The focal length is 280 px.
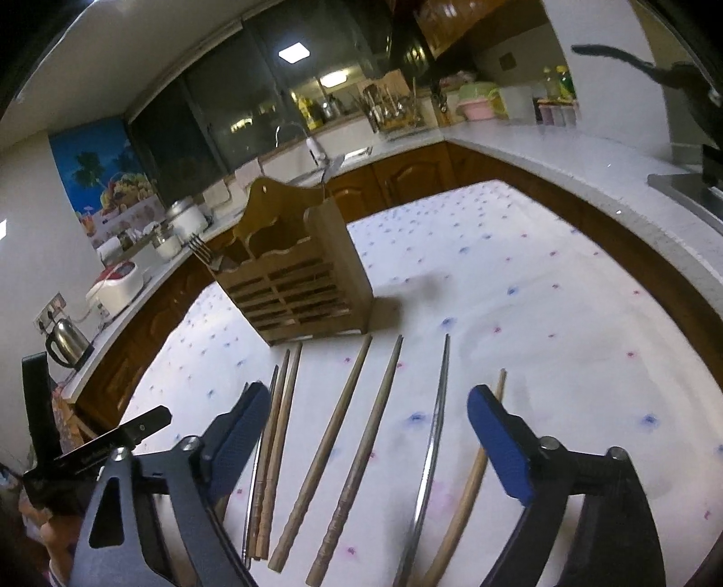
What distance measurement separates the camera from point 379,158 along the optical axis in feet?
3.564

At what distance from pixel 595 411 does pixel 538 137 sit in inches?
28.10

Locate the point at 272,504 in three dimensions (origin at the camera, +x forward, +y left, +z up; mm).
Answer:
(168, 74, -150)

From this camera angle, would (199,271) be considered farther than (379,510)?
Yes

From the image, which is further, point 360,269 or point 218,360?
point 218,360

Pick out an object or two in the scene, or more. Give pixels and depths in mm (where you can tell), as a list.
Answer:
- counter [564, 154]: 365 mm
- sink faucet [315, 148]: 1410 mm
- upright slatted wooden utensil holder [298, 288]: 265 mm
- white rice cooker [115, 284]

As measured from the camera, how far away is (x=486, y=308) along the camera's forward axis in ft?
0.794

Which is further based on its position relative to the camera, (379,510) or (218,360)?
(218,360)

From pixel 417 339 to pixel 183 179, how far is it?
2.389 m

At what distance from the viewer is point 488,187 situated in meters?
0.466

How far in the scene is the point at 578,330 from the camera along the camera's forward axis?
178 millimetres

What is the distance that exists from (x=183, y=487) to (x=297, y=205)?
0.272 metres

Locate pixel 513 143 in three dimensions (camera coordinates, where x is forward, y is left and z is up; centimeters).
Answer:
(52.3, -35.6, 40.8)

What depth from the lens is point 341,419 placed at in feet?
0.703

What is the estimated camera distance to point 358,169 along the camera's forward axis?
44.04 inches

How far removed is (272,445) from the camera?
214mm

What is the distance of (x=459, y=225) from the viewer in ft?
1.273

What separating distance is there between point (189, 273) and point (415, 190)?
121.4cm
